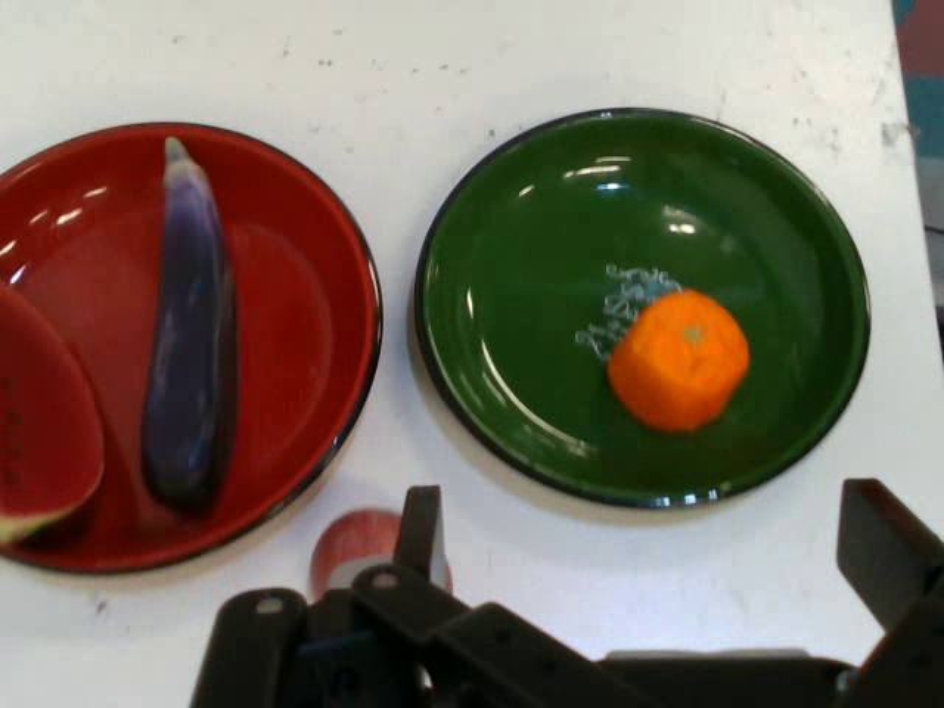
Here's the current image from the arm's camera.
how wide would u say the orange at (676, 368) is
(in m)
0.055
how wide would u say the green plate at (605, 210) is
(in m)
0.222
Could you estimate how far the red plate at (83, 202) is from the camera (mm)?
495
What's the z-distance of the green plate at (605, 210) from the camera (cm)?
49.5
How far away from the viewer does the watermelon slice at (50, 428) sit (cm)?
41.1
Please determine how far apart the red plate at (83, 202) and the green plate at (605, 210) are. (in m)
0.288
